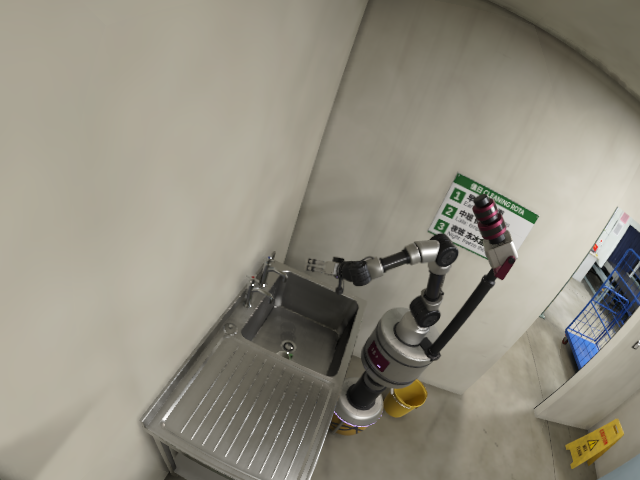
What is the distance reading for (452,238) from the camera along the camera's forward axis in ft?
6.036

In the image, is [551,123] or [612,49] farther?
[551,123]

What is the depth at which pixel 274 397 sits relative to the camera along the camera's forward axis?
116.2cm

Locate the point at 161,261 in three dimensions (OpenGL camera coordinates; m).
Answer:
(-0.388, -0.053, -0.710)

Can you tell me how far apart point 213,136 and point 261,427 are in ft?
3.313

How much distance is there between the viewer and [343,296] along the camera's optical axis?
180.1 cm

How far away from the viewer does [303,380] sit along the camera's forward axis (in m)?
1.270

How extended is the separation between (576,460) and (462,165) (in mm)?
3138

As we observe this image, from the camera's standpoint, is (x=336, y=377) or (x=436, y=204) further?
(x=436, y=204)

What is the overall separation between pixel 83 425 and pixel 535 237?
2.285 metres

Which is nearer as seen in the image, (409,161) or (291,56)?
(291,56)

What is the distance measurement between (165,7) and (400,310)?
1548 mm

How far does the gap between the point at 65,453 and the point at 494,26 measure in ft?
7.728

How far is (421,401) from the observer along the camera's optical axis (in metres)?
2.083

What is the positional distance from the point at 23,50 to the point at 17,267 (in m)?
0.288

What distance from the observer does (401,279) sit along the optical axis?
209.1 cm

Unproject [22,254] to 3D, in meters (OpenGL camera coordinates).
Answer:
(-0.417, -0.020, -0.306)

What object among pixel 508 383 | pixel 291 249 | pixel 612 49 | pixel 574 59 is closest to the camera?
pixel 612 49

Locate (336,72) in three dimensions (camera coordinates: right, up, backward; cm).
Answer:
(8.4, 85.2, -146.0)

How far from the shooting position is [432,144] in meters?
1.632

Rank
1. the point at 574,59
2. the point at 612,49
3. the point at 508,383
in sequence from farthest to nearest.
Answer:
the point at 508,383
the point at 574,59
the point at 612,49

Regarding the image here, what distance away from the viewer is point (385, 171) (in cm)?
178.7

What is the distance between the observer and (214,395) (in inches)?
42.70
